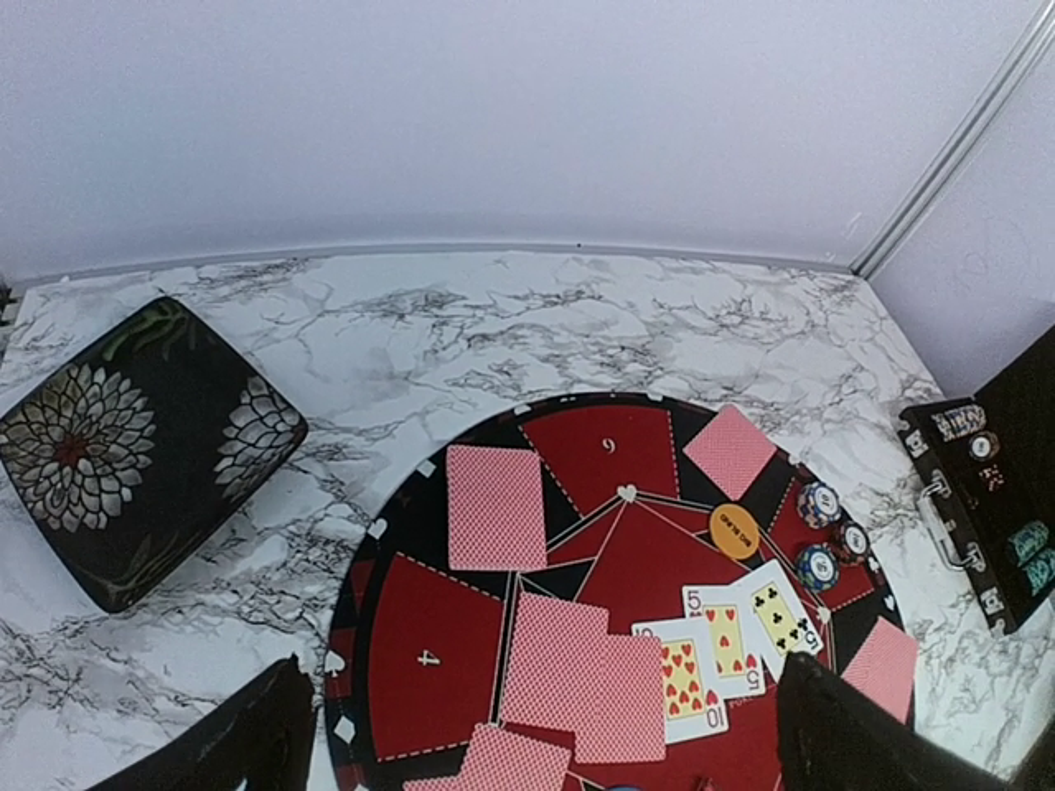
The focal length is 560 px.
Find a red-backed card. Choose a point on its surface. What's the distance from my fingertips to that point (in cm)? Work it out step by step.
Where the fingertips would meet: pixel (543, 696), depth ~ 9.3 cm
Red-backed card: pixel (497, 518), depth ~ 38.6 cm
Ahead = object depth - fingertip depth = 38.6 - 9.3 = 29.3 cm
Right of the fingertips ~ -3.0 cm
Down from the fingertips ~ 2.5 cm
Total distance = sqrt(ahead**2 + right**2 + down**2) = sqrt(29.3**2 + (-3.0)**2 + 2.5**2) = 29.6 cm
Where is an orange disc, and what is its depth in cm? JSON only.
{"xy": [734, 528], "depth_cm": 42.9}
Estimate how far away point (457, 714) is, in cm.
30.0
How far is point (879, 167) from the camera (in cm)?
63.1
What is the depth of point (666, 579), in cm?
39.1
